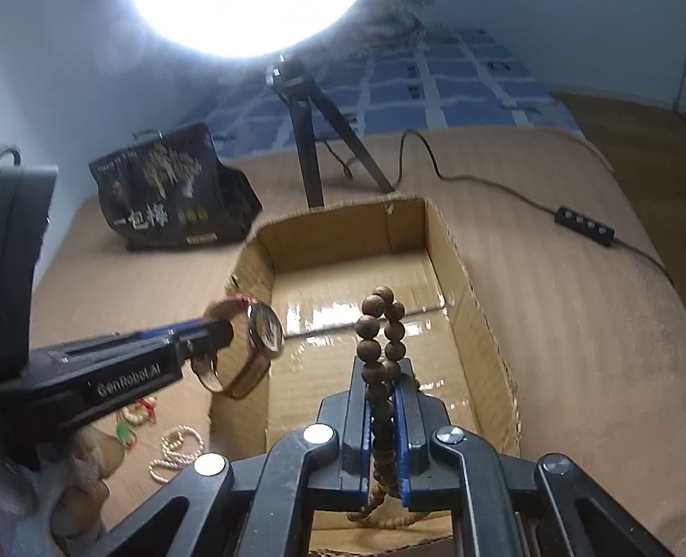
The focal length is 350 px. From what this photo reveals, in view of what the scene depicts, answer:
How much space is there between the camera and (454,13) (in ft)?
3.674

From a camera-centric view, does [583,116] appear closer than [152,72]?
No

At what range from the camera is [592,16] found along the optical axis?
92.1 centimetres

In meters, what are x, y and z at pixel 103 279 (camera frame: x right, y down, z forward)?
(-0.367, 0.003, 0.442)

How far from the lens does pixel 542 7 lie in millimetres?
983

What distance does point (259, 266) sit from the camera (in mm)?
321

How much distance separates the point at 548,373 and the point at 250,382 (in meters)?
0.214

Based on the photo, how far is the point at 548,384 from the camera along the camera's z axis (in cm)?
22.2

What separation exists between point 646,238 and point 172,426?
53.7 cm

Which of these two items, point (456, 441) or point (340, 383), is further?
point (340, 383)

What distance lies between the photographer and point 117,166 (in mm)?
381

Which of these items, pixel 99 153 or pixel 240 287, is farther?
pixel 99 153

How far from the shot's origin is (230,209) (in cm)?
37.9

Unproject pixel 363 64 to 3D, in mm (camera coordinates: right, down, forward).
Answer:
(46, -616, 868)

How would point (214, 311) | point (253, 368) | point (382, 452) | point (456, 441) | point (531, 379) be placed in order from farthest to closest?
point (531, 379), point (214, 311), point (253, 368), point (382, 452), point (456, 441)

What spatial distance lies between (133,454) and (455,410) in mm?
291

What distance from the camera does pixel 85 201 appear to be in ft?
2.066

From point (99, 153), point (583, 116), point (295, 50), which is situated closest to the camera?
point (295, 50)

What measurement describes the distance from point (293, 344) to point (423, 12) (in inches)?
39.74

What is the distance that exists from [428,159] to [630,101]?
171.2cm

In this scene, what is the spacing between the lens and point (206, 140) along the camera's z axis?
339mm

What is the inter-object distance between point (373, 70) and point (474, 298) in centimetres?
82.7

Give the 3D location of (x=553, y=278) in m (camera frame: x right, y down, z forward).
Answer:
(0.194, 0.000, 0.282)
